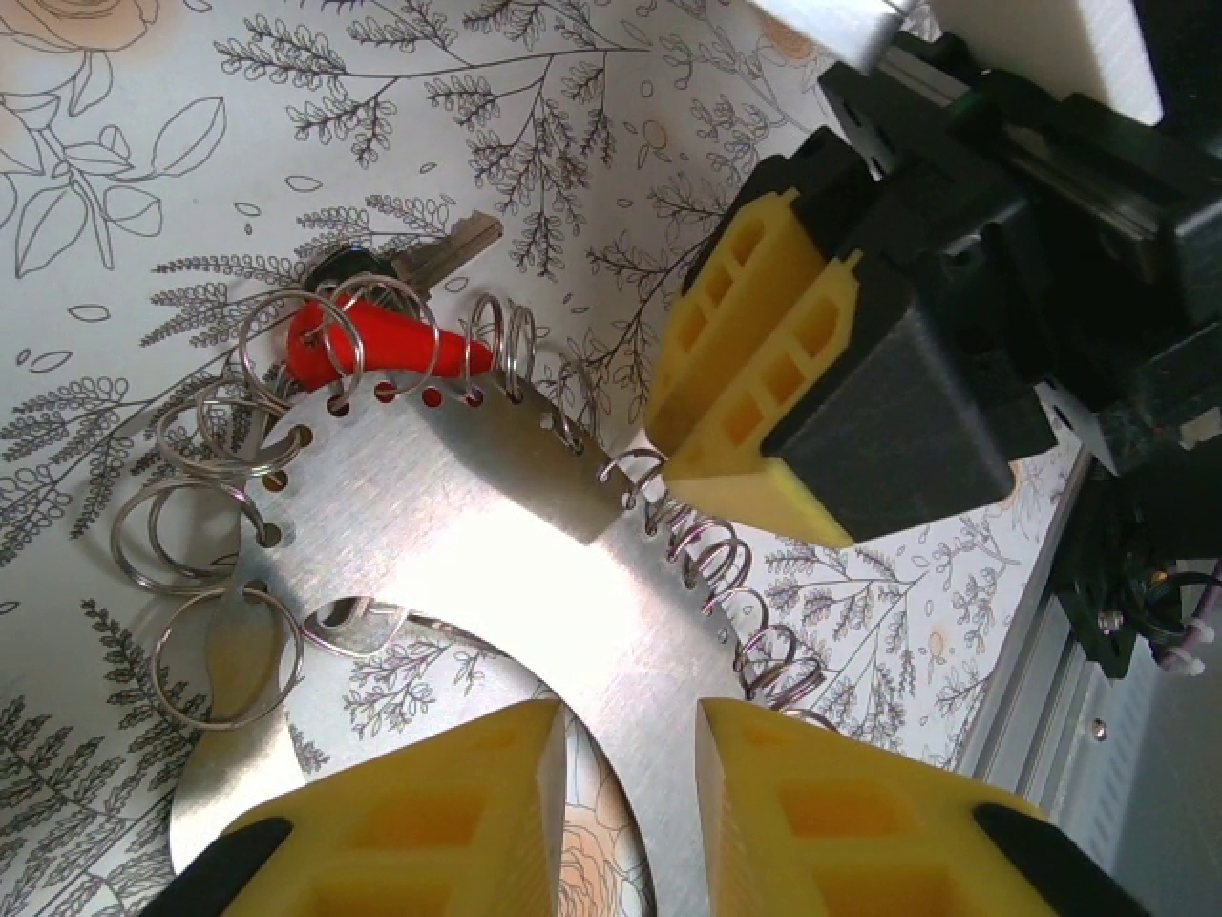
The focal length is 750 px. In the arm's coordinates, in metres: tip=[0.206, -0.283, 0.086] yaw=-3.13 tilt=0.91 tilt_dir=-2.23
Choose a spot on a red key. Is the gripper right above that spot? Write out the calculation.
Red key: at (396, 339)
Spot straight below the gripper: (406, 693)
Error right in the image ≈ -0.010 m
Error up in the image ≈ 0.070 m
Image right, in the arm's axes = (cos(yaw), sin(yaw)) = (cos(-3.13), sin(-3.13)) = (-1.000, -0.012)
Image up, in the arm's axes = (-sin(yaw), cos(yaw)) = (0.012, -1.000)
Move = error right × image right + error up × image up = -0.010 × (-1.000, -0.012) + 0.070 × (0.012, -1.000) = (0.011, -0.070) m
Goal = tip + move = (0.206, -0.283) + (0.011, -0.070) = (0.217, -0.353) m
Length of the move = √(0.011² + (-0.070)²) = 0.071 m
Lined up (within 0.02 m)? 0.071 ≥ 0.02, so no
